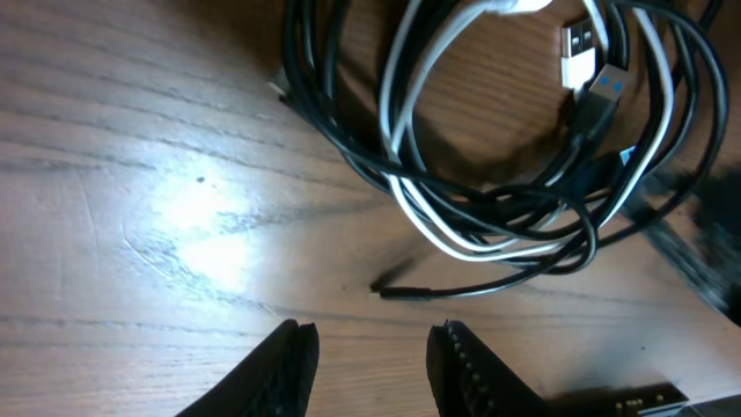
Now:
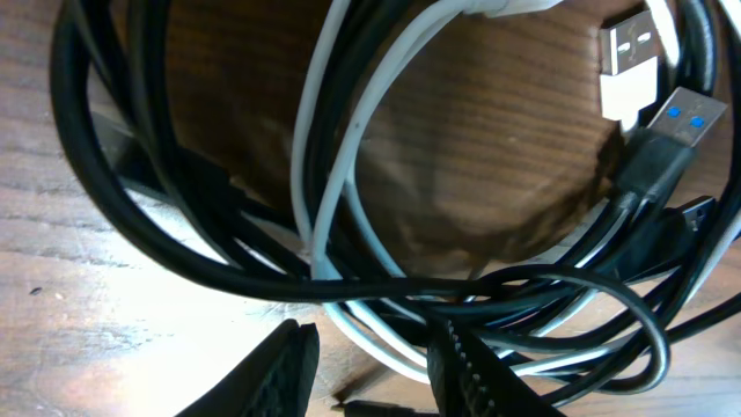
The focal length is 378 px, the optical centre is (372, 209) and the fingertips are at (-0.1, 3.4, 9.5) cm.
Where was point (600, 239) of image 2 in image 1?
[560, 166]
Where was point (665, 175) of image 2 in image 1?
[600, 121]
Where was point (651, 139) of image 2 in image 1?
[591, 98]
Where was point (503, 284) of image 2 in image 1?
[497, 197]
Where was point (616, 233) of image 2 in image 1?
[572, 163]
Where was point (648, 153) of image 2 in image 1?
[589, 107]
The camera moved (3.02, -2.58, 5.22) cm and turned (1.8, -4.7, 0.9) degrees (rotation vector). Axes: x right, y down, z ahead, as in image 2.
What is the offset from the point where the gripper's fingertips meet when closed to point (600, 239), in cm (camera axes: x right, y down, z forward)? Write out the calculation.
In image 1: (560, 166)
Lens distortion: small
Corrected for the turn = (560, 166) rotated by (-1.8, 4.7, -0.9) degrees = (599, 173)
Parallax in y = 173 - 239 = -66 px
Pixels from centre = 173 - 209 = -36 px
Depth = (focal length * move down - pixels from centre * move ahead) / parallax = (378 * (-2.58) - (-36) * 5.22) / (-66) = (-975.24 - (-187.92)) / (-66) = -787.32 / (-66) = 11.9 cm
Right of the camera = (x - centre x) * depth / focal length = (600 - 372) * 11.9 / 378 = 7.2 cm
Down from the camera = (y - centre y) * depth / focal length = (239 - 209) * 11.9 / 378 = 0.9 cm
Offset = (right, down, depth) - fingertips = (7.2, 0.9, 11.9) - (-0.1, 3.4, 9.5) = (7.3, -2.5, 2.4) cm
Between the fingers? no
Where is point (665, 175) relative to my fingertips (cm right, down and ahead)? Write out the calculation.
In image 1: (600, 121)
Lens distortion: small
Corrected for the turn = (600, 121) rotated by (-1.8, 4.7, -0.9) degrees = (641, 125)
Parallax in y = 125 - 175 = -50 px
Pixels from centre = 125 - 209 = -84 px
Depth = (focal length * move down - pixels from centre * move ahead) / parallax = (378 * (-2.58) - (-84) * 5.22) / (-50) = (-975.24 - (-438.48)) / (-50) = -536.76 / (-50) = 10.7 cm
Right of the camera = (x - centre x) * depth / focal length = (665 - 372) * 10.7 / 378 = 8.3 cm
Down from the camera = (y - centre y) * depth / focal length = (175 - 209) * 10.7 / 378 = -1.0 cm
Offset = (right, down, depth) - fingertips = (8.3, -1.0, 10.7) - (-0.1, 3.4, 9.5) = (8.4, -4.4, 1.2) cm
Between the fingers? no
